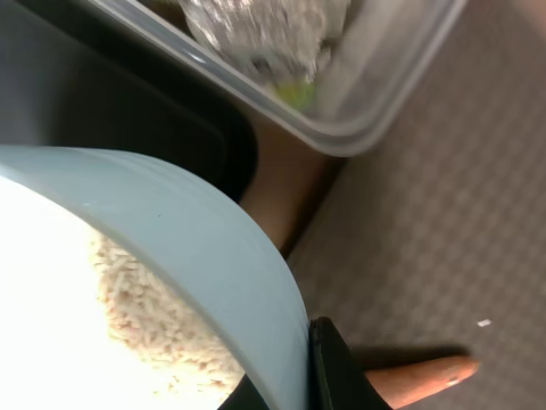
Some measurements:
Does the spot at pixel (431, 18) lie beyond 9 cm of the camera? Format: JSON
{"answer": true}
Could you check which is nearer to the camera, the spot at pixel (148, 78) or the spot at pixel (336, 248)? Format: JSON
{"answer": "spot at pixel (148, 78)"}
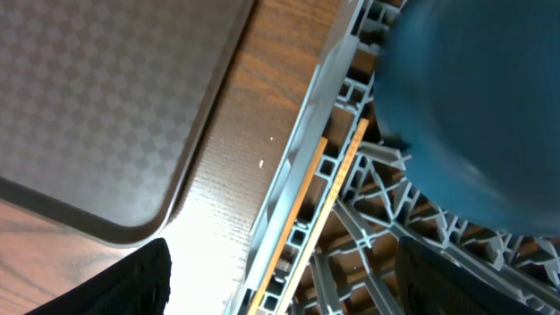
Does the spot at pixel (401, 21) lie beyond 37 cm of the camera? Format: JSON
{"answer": false}
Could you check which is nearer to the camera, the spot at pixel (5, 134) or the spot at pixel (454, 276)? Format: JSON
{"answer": "spot at pixel (454, 276)"}
